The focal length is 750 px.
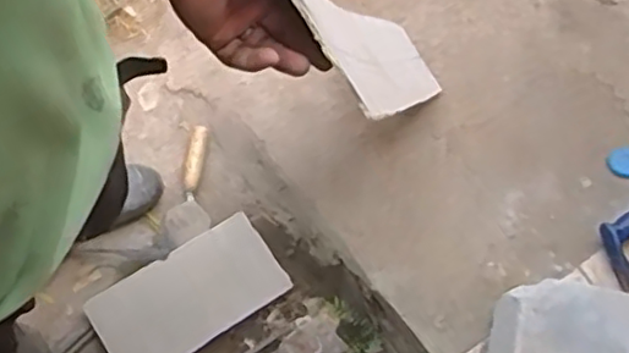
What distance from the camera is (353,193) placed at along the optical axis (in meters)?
1.29

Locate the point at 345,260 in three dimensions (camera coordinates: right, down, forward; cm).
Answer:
(4.8, 13.9, 124.4)

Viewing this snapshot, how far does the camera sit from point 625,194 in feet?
4.21

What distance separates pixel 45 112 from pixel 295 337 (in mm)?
973

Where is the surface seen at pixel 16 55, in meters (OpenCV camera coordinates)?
(-0.126, -0.051, 0.305)

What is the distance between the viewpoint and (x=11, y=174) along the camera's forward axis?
36.4 cm

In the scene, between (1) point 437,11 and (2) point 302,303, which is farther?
(1) point 437,11

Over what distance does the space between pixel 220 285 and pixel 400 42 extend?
54.0 centimetres

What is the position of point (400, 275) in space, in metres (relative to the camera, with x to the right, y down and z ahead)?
(0.135, 0.160, 1.221)

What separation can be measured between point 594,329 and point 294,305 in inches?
18.75

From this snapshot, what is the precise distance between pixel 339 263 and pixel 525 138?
386mm

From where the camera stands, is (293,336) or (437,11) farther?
(437,11)

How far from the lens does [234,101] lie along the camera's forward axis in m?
1.37

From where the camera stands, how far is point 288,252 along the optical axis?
1332 mm

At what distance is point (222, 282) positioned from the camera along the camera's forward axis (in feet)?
4.21

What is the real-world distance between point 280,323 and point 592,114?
0.65 metres

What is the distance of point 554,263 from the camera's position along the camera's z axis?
121.2 cm

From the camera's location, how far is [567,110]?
4.442 feet

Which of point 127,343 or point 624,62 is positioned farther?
point 624,62

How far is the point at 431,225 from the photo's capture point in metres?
1.26

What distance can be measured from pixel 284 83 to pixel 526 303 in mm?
566
